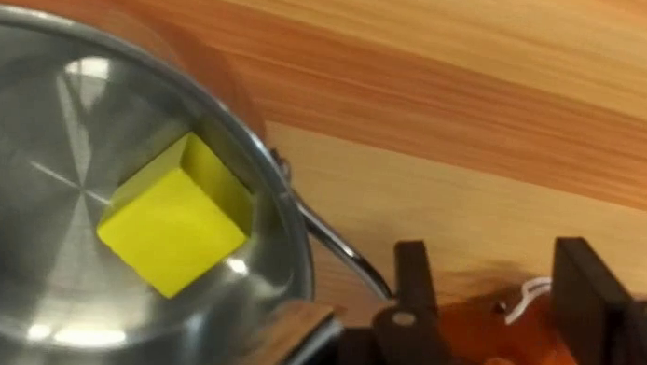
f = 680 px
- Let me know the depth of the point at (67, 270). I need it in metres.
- 0.215 metres
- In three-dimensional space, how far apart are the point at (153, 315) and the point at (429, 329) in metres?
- 0.120 metres
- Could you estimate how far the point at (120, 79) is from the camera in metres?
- 0.194 metres
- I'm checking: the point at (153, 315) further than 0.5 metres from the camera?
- No
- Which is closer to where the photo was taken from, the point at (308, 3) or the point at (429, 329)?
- The point at (429, 329)
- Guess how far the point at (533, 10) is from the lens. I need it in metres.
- 0.199 metres
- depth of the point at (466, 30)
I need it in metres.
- 0.201 metres
